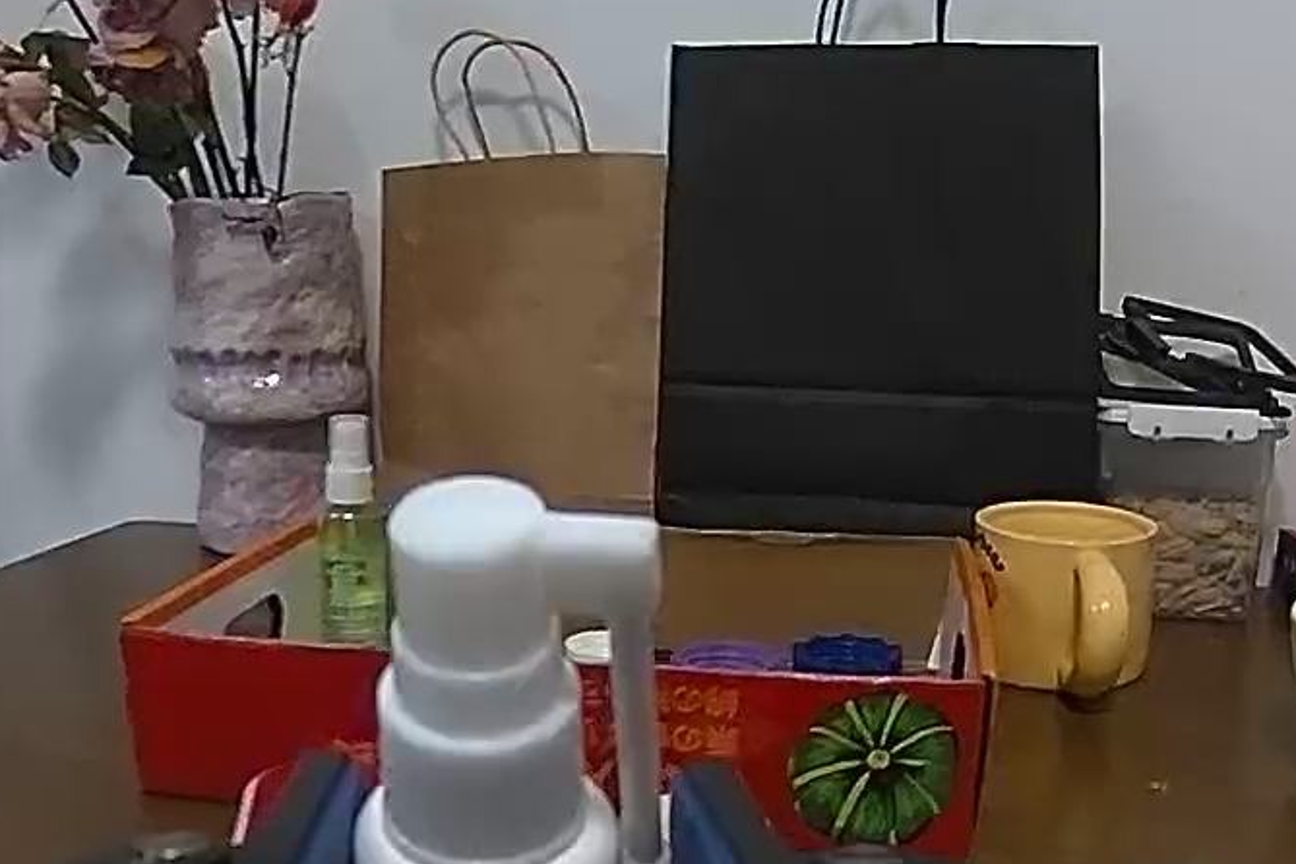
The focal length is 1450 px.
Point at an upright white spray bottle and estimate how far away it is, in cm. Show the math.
Location: (489, 855)
Edge pixels: (359, 829), (620, 829)
Apparent size = 620 - 359 = 261 px
Physical size: about 2.3 cm
Depth = focal length * physical size / apparent size = 1450 * 2.3 / 261 = 12.8 cm
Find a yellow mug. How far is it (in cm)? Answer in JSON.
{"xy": [1070, 603], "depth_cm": 65.5}
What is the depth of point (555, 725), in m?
0.118
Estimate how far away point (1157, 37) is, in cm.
82.3
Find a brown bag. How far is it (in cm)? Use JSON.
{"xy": [518, 322], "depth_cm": 92.4}
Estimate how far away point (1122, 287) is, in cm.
85.7
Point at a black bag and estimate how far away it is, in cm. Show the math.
Location: (886, 274)
Edge pixels: (667, 207), (1099, 216)
Apparent size = sqrt((1099 - 667)^2 + (216 - 207)^2) = 432 px
Physical size: about 25.1 cm
Depth = focal length * physical size / apparent size = 1450 * 25.1 / 432 = 84.2 cm
